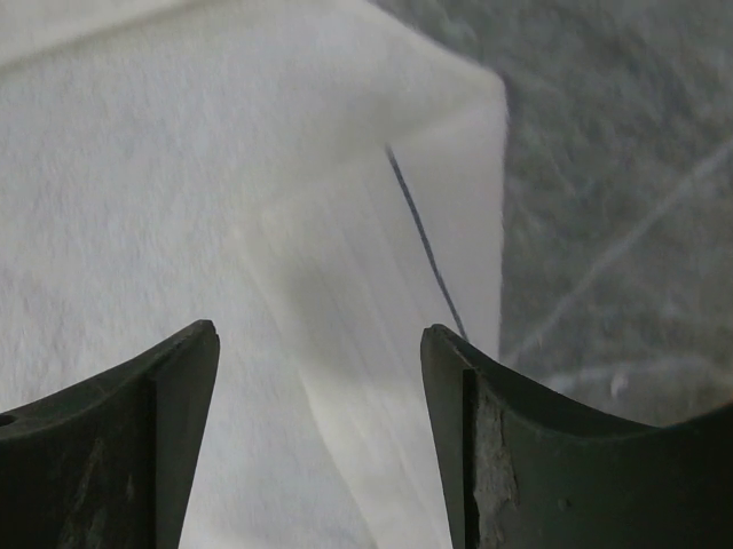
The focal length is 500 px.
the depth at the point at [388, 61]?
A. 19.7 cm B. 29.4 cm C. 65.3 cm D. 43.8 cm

A.

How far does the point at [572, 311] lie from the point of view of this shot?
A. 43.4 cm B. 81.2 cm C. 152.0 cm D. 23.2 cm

D.

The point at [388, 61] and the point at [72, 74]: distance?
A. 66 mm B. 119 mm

B.

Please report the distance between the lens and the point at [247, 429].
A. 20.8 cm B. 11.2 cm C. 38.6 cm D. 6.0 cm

A.

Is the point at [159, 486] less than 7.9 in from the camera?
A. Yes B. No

A.

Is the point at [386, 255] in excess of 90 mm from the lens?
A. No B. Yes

B.

